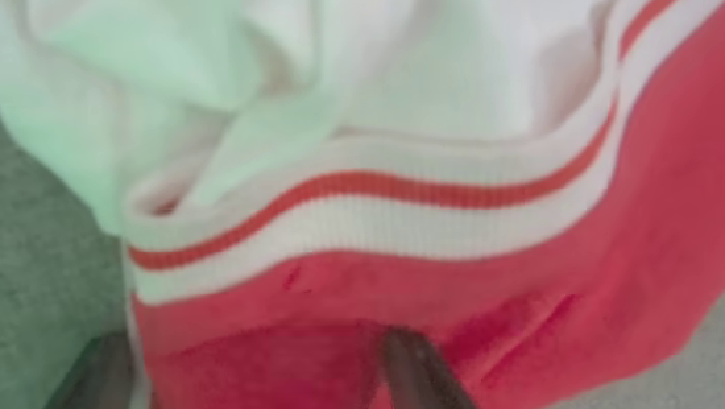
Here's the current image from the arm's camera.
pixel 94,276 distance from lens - 86 mm
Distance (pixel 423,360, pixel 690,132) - 80 mm
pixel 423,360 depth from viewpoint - 94 mm
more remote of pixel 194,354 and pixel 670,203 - pixel 670,203
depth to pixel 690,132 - 138 mm
